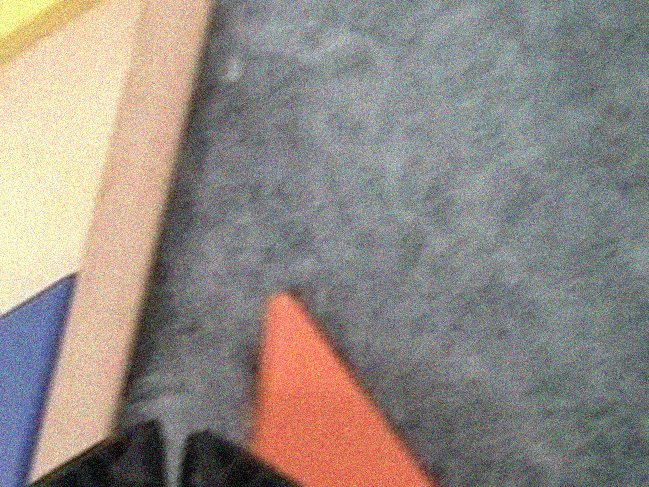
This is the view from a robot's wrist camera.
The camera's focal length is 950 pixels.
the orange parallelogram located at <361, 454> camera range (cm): 14.3
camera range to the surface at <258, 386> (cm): 15.2
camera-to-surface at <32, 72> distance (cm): 15.1
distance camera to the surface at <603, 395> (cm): 16.0
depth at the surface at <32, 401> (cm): 13.8
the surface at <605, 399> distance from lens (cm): 16.0
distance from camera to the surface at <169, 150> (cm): 14.6
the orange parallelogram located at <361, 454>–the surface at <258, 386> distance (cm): 2.0
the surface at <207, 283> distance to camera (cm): 15.3
